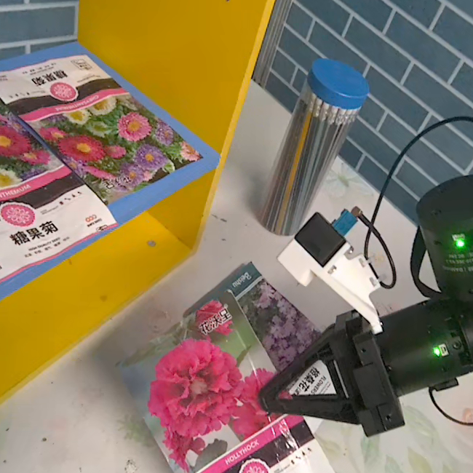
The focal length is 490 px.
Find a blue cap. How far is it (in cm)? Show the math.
Pixel: (343, 89)
Endpoints: (309, 77), (368, 91)
Size in pixels = √((368 − 309)² + (91 − 77)²) = 61 px
Real size ≈ 6.7 cm
Depth = focal length × real size ÷ size in pixels = 490 × 6.7 ÷ 61 = 53.8 cm
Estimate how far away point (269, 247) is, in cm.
62.1
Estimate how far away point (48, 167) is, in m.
0.38
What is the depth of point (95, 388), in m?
0.44
